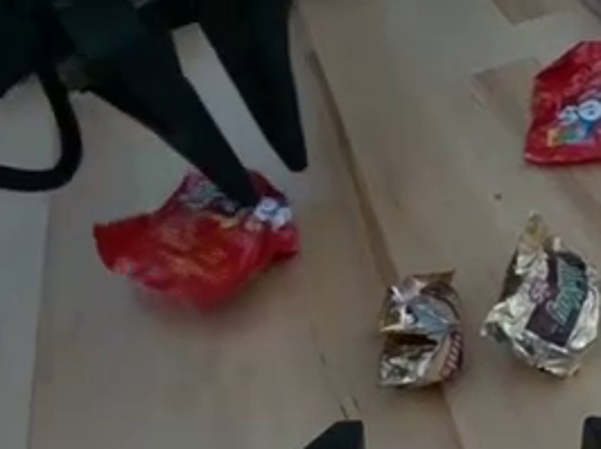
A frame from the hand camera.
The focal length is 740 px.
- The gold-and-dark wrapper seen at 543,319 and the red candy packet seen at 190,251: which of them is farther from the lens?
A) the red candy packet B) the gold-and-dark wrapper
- A
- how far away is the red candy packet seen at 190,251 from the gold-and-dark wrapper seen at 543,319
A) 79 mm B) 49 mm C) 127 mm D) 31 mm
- C
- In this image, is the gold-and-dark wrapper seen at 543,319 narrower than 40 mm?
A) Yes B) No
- A
